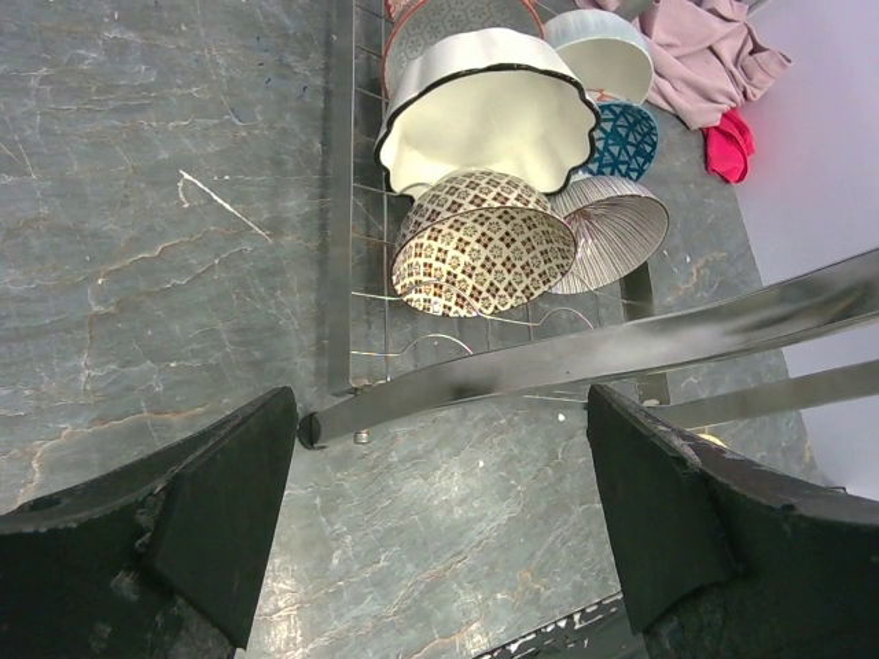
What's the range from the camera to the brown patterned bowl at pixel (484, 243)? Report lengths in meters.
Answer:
~0.349 meters.
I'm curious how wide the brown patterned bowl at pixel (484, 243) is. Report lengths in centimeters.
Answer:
~11.1 centimeters.
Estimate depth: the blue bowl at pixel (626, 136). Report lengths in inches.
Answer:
~15.9 inches.
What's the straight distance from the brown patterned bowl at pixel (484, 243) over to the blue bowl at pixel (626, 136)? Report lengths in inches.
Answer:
~6.1 inches.
